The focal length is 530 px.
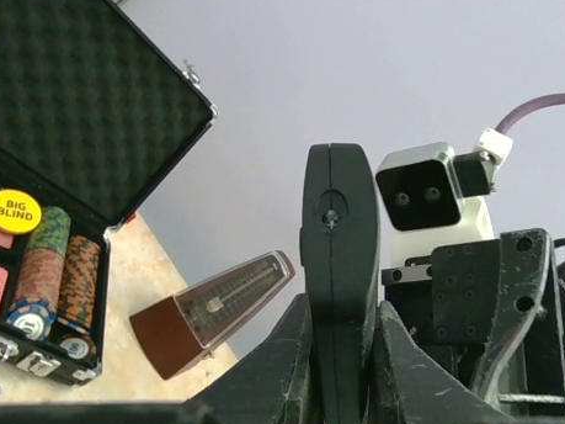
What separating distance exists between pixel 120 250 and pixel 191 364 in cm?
19.4

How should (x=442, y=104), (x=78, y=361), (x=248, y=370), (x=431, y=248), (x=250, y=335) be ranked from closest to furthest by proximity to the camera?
1. (x=248, y=370)
2. (x=431, y=248)
3. (x=78, y=361)
4. (x=442, y=104)
5. (x=250, y=335)

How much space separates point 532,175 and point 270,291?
0.430 m

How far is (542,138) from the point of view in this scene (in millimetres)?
755

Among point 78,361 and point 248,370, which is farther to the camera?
point 78,361

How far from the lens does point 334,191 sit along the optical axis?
9.8 cm

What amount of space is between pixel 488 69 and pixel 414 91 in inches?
4.41

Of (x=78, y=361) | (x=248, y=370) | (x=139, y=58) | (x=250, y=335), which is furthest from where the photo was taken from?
(x=250, y=335)

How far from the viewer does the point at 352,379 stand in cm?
10.4

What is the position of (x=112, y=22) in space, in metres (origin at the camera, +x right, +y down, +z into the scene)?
(-0.182, -0.204, 0.613)

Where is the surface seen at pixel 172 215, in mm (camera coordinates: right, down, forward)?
(-182, 7, 925)

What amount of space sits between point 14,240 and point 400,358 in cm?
56.9

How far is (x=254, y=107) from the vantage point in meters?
0.871

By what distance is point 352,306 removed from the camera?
97mm

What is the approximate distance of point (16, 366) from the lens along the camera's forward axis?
0.510m

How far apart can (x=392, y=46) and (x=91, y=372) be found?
60.2cm

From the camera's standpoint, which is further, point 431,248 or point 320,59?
point 320,59

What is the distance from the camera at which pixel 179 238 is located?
92.6 cm

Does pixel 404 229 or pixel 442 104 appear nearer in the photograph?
pixel 404 229

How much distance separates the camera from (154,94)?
66.3 centimetres

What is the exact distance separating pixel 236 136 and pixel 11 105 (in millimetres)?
351

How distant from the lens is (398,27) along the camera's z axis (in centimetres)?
79.9

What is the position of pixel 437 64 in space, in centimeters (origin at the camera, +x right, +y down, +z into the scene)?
(23.3, -22.0, 78.8)
